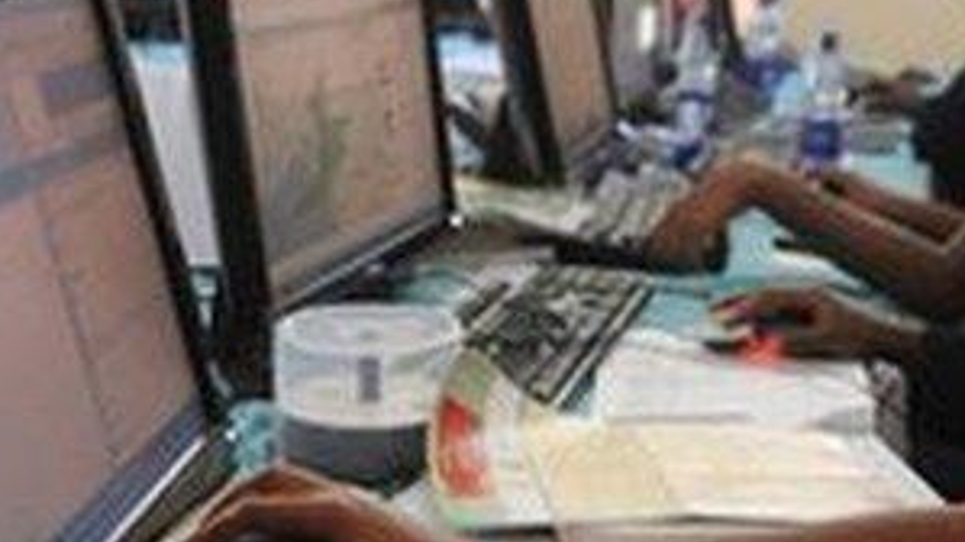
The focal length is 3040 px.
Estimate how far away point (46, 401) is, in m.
1.406
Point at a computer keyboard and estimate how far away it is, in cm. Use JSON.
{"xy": [556, 327], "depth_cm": 222.9}
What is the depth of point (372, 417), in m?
1.833
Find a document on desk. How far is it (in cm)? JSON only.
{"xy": [643, 469], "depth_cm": 180.6}
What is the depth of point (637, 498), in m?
1.748
